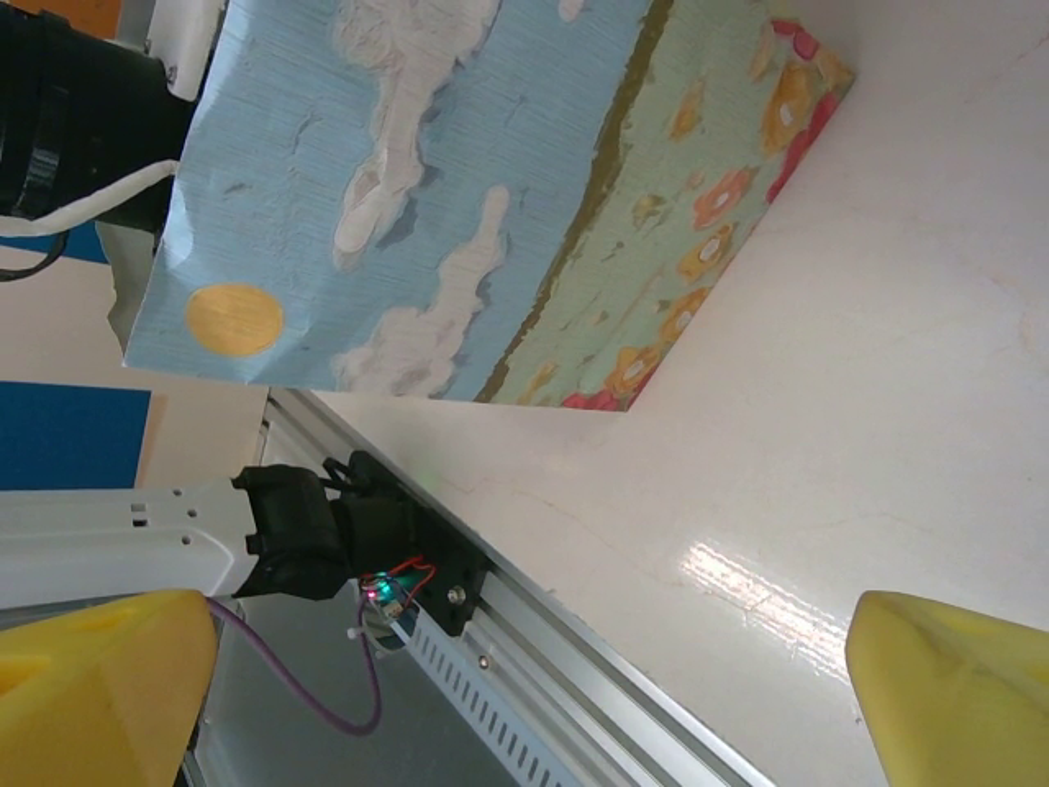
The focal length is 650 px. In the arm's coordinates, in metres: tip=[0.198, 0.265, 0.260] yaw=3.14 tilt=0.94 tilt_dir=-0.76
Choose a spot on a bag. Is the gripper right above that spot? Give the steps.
Bag: at (494, 197)
Where the gripper would land: (944, 527)
Gap right in the picture ~ -0.090 m
Gap up in the picture ~ 0.116 m
Picture right, in the arm's axes = (cos(yaw), sin(yaw)) = (cos(3.14), sin(3.14)) = (-1.000, 0.002)
Picture up, in the arm's axes = (-sin(yaw), cos(yaw)) = (-0.002, -1.000)
Move = gap right * picture right + gap up * picture up = -0.090 * (-1.000, 0.002) + 0.116 * (-0.002, -1.000) = (0.090, -0.116) m
Target = tip + move = (0.198, 0.265) + (0.090, -0.116) = (0.288, 0.149) m
Length of the move = sqrt(0.090**2 + (-0.116)**2) = 0.147 m
Lined up (within 0.02 m)? 0.147 >= 0.02, so no
